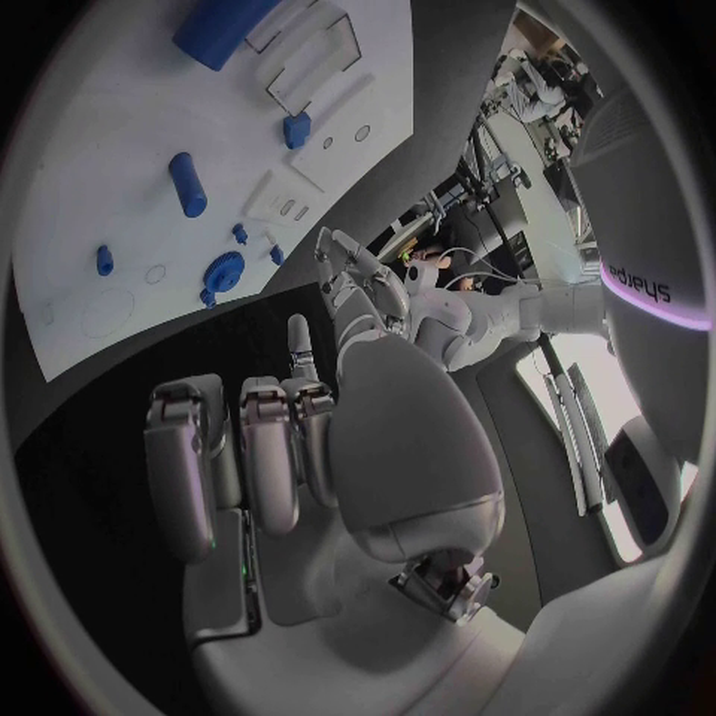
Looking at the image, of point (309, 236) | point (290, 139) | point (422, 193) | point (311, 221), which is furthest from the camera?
point (422, 193)

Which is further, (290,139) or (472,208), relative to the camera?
(472,208)

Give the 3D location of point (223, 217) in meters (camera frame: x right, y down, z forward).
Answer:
(-0.136, -0.118, 0.164)

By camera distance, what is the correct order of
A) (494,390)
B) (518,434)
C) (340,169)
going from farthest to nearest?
(494,390) → (518,434) → (340,169)

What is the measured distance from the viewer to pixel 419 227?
1590 millimetres

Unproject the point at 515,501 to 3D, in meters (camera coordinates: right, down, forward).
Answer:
(1.298, 0.924, 1.134)

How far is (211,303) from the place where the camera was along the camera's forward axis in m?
0.240

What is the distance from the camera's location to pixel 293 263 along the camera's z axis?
0.427m

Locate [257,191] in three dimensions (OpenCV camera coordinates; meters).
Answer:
(-0.100, -0.139, 0.169)

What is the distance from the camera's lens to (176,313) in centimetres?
21.7

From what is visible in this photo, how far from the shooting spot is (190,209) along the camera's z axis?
82 millimetres

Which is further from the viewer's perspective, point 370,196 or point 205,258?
point 370,196

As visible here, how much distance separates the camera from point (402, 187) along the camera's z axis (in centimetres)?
43.4

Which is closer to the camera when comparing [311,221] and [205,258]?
[205,258]

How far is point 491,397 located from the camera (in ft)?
6.717

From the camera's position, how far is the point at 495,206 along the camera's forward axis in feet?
3.561

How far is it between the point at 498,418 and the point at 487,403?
264 mm

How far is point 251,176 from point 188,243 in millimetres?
84

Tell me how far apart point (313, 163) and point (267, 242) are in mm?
127

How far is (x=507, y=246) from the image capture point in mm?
616

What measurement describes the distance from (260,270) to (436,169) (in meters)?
0.513

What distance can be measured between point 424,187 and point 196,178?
0.651 metres

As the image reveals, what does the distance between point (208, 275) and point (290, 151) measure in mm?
157
